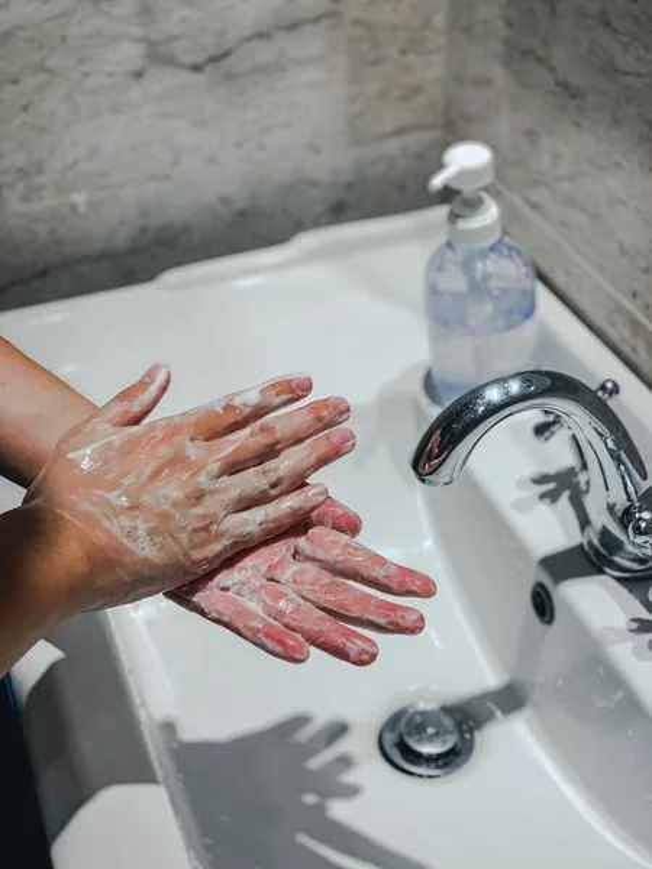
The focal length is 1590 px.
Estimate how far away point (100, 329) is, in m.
1.225
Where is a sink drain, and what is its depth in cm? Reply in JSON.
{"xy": [428, 739], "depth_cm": 106.9}
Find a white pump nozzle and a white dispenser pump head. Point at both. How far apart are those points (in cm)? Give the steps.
White pump nozzle: at (464, 168), depth ≈ 104.5 cm
White dispenser pump head: at (471, 197), depth ≈ 107.6 cm
Offset across the image ≈ 1.6 cm
Depth offset = 107.6 - 104.5 = 3.1 cm
Total distance = √(offset across the image² + depth offset²) = √(1.6² + 3.1²) = 3.5 cm
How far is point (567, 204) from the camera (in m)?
1.141
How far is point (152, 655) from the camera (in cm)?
109.9
